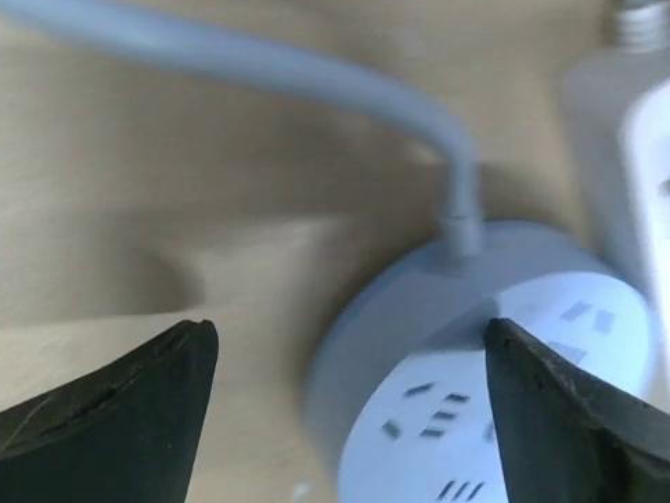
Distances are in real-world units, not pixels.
The estimated distance from the point at <71, 280> to the point at <187, 130> is 5 cm.
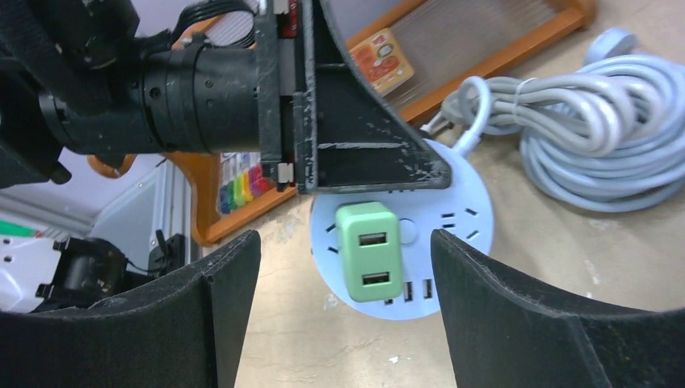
The estimated distance from the point at <135, 48> to the point at <127, 139> is 4 cm.
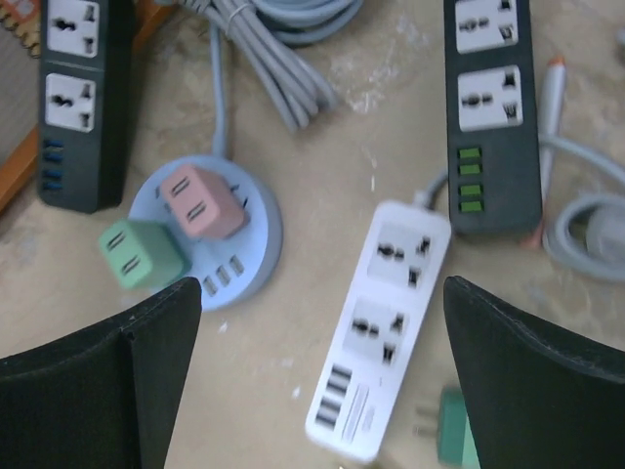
The estimated distance from the point at <504, 405> to the point at <37, 288> is 38 cm.
